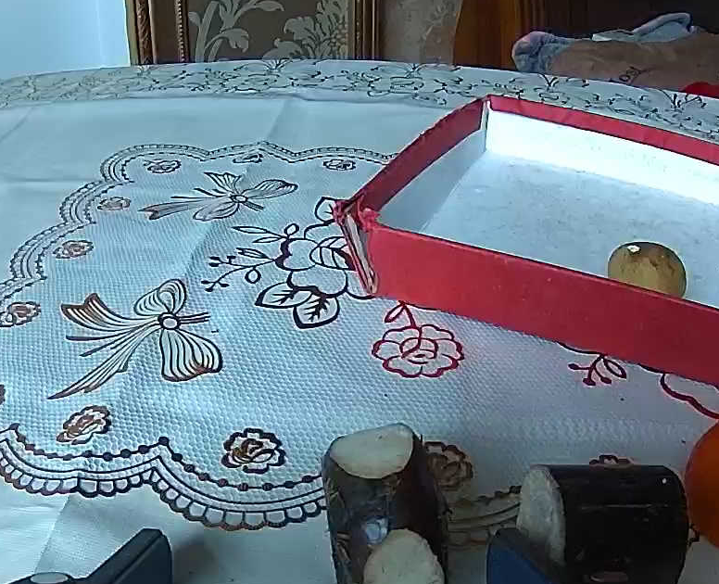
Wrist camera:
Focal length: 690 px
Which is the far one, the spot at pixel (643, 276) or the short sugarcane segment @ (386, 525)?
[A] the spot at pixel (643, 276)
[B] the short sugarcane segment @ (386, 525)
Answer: A
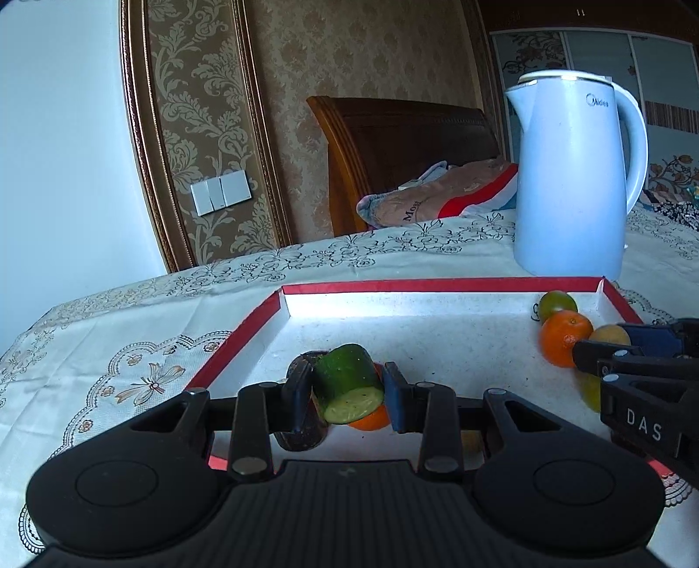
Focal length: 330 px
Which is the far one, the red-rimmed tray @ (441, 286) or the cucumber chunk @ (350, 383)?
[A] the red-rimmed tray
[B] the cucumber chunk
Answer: A
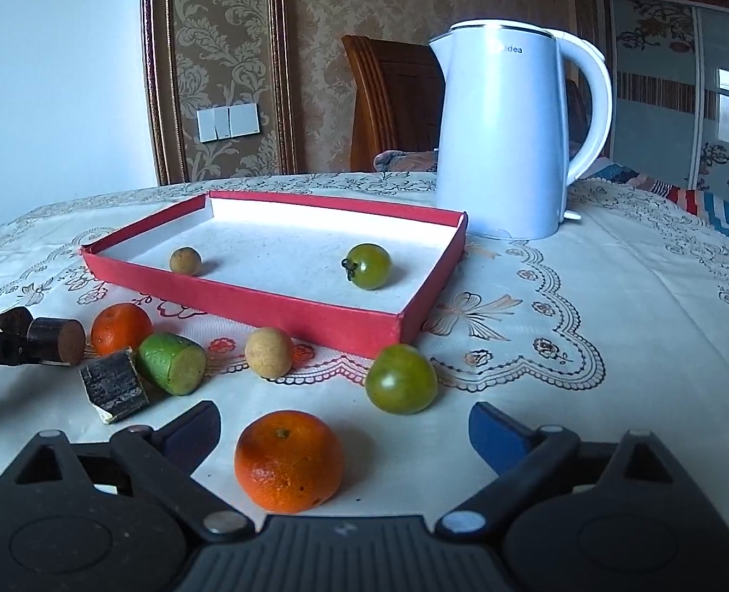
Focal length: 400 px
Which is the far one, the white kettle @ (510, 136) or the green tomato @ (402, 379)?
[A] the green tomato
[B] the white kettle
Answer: B
